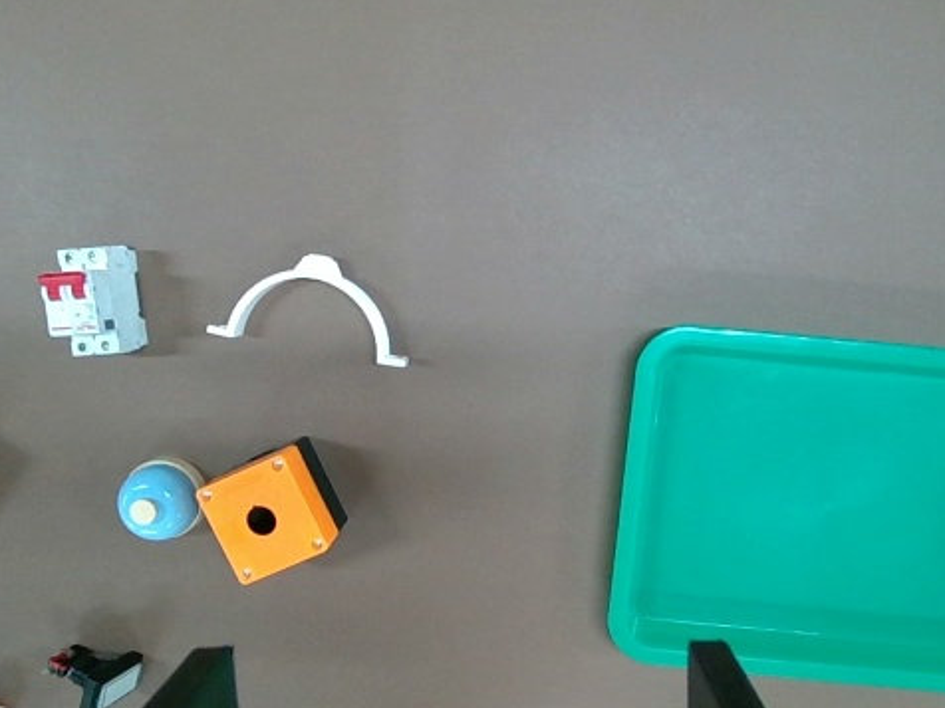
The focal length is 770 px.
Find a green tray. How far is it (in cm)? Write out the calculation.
Position in the image: (846, 512)
Edge pixels: (834, 679), (866, 343)
Size in the image = √((866 - 834)² + (679 - 343)²) = 338 px
Actual size ≈ 26.2 cm
Distance from the camera = focal length × actual size / size in the image = 770 × 26.2 / 338 = 59.7 cm
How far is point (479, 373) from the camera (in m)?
0.590
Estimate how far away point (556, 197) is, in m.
0.567
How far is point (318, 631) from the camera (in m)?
0.628
